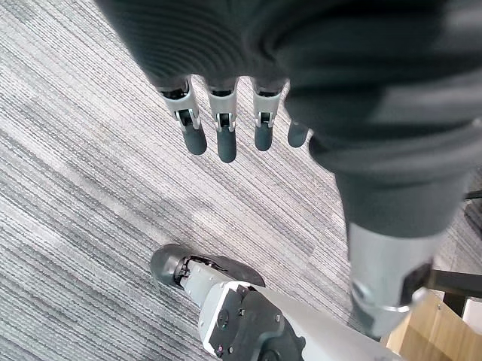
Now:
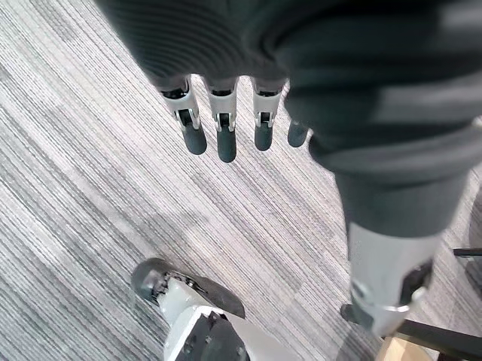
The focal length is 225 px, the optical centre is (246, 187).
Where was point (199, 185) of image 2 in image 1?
[199, 165]
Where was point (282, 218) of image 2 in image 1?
[287, 187]
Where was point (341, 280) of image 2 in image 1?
hidden
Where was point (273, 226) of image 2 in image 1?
[280, 196]
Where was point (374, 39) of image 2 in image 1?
on the gripper
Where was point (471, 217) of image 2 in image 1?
hidden
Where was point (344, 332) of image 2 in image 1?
hidden
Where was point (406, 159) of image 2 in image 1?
on the gripper
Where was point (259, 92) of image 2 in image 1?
on the gripper
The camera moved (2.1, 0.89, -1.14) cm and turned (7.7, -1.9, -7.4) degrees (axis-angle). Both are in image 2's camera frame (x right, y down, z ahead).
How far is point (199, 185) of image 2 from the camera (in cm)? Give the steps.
Same point in image 1: (199, 165)
Lens distortion: small
Without the rotation = (199, 165) rotated by (-7.7, 1.9, 7.4) degrees = (208, 190)
Shift in x = 208 - 199 = 9 px, too small to triangulate
Estimated depth ≈ 41.2 cm
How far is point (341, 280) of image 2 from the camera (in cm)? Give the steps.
Same point in image 1: hidden, so can't triangulate
Estimated depth ≈ 45.4 cm
